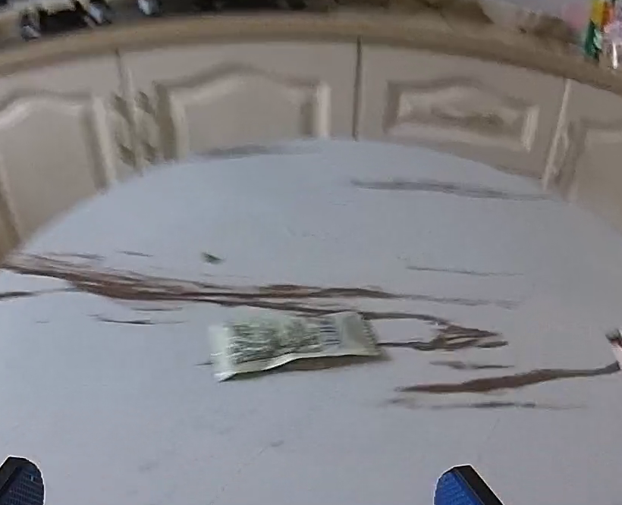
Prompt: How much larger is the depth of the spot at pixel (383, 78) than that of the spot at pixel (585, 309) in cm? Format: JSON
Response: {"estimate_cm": 37.6}

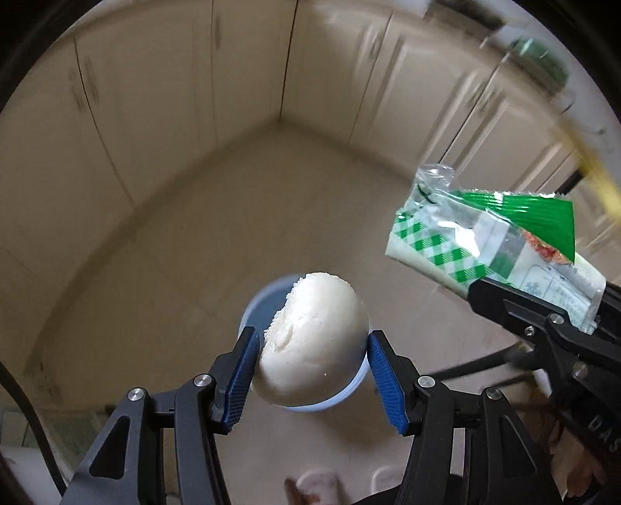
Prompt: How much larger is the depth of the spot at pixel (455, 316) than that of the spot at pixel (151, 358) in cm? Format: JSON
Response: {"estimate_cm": 17.6}

